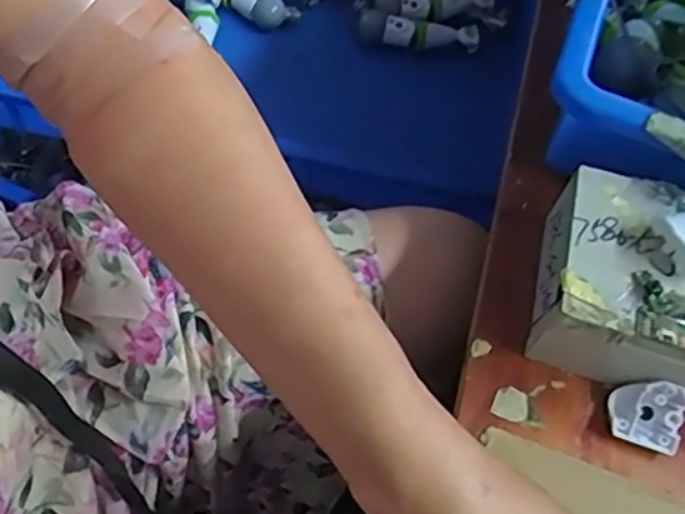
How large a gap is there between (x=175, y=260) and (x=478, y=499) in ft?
0.48

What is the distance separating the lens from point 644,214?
37.4 cm

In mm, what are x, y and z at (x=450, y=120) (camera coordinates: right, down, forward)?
(112, -144, 763)

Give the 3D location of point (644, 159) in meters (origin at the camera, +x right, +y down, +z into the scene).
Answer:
(0.156, -0.051, 0.384)

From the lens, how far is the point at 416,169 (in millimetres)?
766

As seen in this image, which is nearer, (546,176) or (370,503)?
(370,503)

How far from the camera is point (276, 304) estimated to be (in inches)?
10.66

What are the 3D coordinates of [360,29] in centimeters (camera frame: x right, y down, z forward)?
(2.0, -25.7, 80.6)

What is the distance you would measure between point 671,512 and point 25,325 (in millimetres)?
316

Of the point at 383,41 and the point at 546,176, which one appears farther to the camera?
the point at 383,41

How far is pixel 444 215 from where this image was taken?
469 mm

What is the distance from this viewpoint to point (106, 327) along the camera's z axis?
400 millimetres

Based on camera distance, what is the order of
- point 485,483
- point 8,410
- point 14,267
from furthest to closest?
point 14,267
point 8,410
point 485,483

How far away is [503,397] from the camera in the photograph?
0.37 metres

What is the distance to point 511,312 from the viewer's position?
39.4 cm

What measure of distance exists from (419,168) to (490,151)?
0.07m

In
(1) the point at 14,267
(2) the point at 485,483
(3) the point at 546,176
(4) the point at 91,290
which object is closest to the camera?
(2) the point at 485,483

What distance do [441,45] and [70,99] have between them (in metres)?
0.58

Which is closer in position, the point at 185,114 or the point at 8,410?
the point at 185,114

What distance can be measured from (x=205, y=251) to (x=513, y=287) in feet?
0.63

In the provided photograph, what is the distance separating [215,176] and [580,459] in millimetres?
220

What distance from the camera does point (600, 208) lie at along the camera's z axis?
1.226 feet

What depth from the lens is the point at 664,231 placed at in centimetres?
35.7
